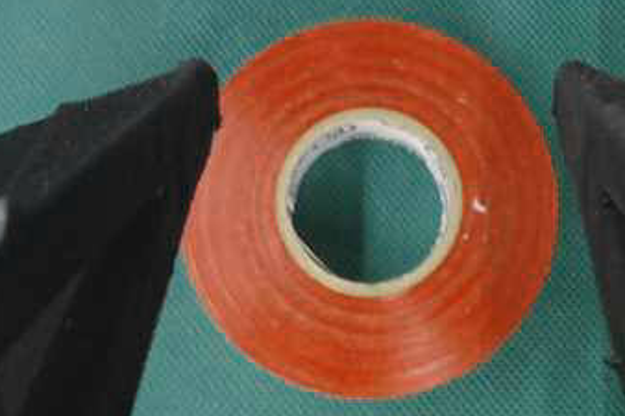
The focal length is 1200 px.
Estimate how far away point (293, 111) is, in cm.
24.0
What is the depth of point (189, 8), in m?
0.262
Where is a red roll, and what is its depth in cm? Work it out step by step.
Pixel: (341, 82)
Endpoints: (329, 392), (426, 28)
Apparent size = √((426 - 329)² + (392 - 28)²) = 377 px
Actual size ≈ 7.4 cm
Depth = focal length · actual size / apparent size = 1200 · 7.4 / 377 = 23.6 cm
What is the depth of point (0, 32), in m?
0.259
